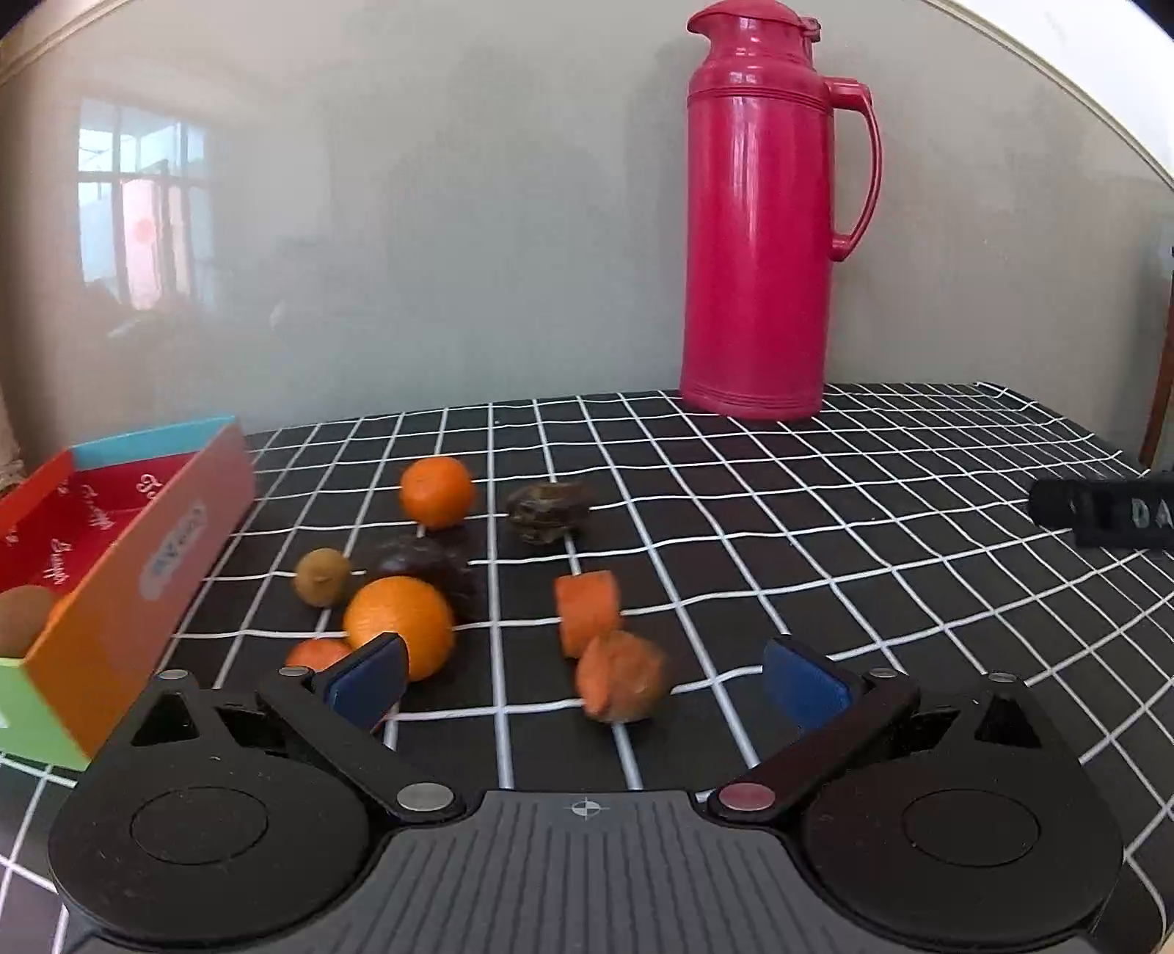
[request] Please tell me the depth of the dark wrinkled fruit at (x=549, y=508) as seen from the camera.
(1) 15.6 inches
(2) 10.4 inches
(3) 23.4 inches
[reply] (2)
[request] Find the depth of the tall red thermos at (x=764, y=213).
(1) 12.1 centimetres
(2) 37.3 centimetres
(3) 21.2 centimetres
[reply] (2)
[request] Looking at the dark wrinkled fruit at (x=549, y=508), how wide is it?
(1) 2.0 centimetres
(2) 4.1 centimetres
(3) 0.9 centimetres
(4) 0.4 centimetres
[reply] (2)
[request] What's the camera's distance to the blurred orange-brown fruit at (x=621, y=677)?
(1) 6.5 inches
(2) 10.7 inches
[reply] (1)
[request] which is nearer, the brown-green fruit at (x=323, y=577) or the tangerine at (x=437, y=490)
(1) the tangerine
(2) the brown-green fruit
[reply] (2)
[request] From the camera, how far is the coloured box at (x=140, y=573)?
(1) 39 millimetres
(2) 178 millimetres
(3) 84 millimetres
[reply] (2)
